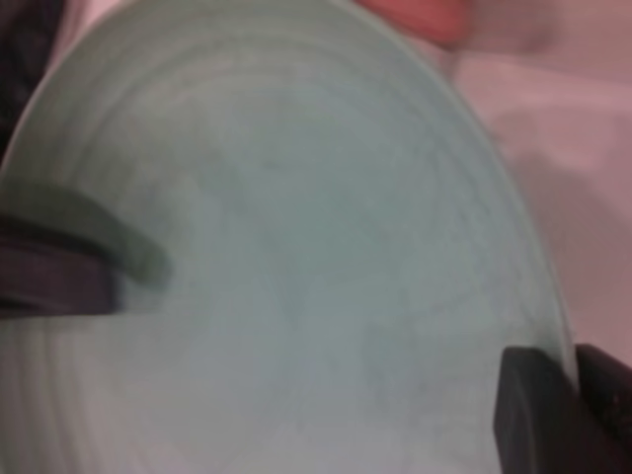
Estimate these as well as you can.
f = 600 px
Prompt: Is a green plate visible? Answer yes or no.
Response: yes

Prompt: Can you tell how far the spot at x=554, y=420 is from the camera? I need it in meters.
Response: roughly 0.096 meters

Prompt: Are the camera and the spot at x=513, y=42 separated by more than 0.2 meters? Answer yes or no.
Response: yes

